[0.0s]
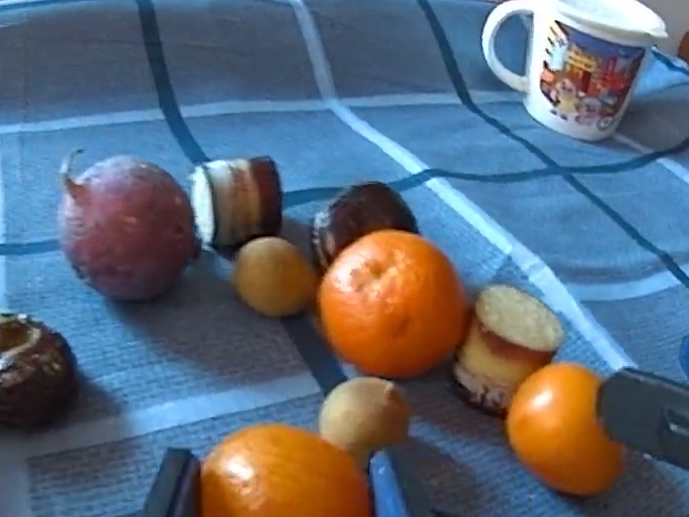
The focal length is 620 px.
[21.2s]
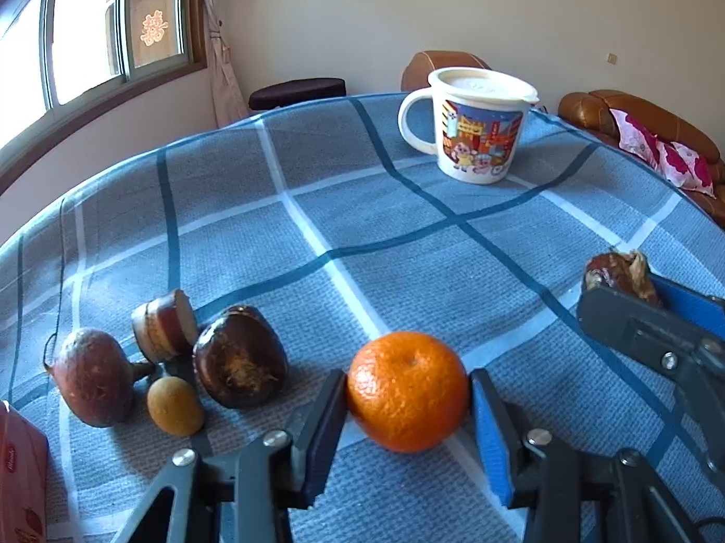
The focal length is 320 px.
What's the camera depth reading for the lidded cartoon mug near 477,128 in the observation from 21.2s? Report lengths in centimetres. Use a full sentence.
Measured from the camera, the lidded cartoon mug near 477,128 in the observation from 21.2s is 23.5 cm away.
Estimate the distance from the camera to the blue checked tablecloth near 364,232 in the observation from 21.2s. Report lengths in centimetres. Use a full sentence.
The camera sees the blue checked tablecloth near 364,232 in the observation from 21.2s at a depth of 21.8 cm.
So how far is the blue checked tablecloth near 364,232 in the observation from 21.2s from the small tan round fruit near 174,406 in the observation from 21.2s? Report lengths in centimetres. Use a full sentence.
The distance separating the blue checked tablecloth near 364,232 in the observation from 21.2s and the small tan round fruit near 174,406 in the observation from 21.2s is roughly 16.3 cm.
